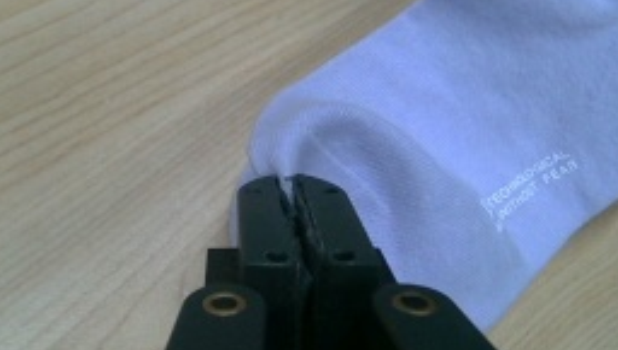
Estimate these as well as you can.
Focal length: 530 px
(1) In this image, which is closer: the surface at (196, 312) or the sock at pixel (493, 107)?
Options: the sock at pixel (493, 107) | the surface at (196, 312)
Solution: the surface at (196, 312)
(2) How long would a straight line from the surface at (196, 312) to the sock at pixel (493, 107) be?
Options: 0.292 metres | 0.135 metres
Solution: 0.135 metres
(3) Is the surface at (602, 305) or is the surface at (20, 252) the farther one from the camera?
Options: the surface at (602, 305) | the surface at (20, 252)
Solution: the surface at (602, 305)
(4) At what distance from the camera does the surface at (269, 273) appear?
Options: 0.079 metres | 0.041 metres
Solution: 0.079 metres
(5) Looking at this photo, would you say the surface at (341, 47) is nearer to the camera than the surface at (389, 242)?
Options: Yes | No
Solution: No
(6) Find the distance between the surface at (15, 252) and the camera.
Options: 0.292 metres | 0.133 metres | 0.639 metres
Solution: 0.133 metres
